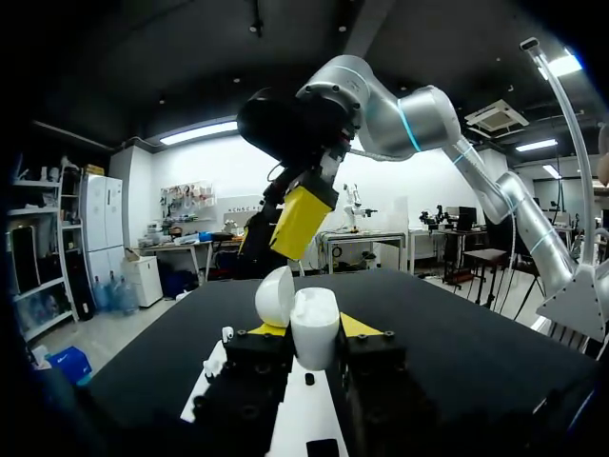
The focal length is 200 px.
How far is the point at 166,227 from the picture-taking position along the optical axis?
2.751 metres

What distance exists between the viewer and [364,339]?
3.11 inches

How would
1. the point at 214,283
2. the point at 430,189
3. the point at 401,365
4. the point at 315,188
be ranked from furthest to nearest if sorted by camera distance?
1. the point at 430,189
2. the point at 214,283
3. the point at 315,188
4. the point at 401,365

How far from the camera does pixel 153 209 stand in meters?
2.772

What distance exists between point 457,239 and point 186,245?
4.235 m

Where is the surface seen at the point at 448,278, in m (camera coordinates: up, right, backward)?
(-0.551, 1.857, -2.401)

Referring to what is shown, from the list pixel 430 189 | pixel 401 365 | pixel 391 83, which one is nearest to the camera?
pixel 401 365

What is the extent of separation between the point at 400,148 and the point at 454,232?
95.70 inches

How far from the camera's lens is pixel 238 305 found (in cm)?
43.0

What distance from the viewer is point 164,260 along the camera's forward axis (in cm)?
264.8

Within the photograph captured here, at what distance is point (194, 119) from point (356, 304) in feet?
12.492

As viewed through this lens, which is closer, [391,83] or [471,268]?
[391,83]

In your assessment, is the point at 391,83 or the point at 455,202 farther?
the point at 455,202

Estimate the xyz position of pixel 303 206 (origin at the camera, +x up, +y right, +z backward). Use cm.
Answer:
(1.9, -0.9, -11.1)

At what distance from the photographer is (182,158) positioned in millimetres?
2778

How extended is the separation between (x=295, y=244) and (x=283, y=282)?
0.077 feet

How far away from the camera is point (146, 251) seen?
234.4 cm

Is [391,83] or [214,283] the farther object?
[391,83]

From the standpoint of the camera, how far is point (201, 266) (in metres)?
2.739

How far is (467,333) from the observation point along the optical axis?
0.236 meters

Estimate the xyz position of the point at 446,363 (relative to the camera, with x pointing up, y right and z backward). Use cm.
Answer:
(-16.2, 16.9, -18.7)

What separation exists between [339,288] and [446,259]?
2610 millimetres

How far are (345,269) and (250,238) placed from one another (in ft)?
8.793
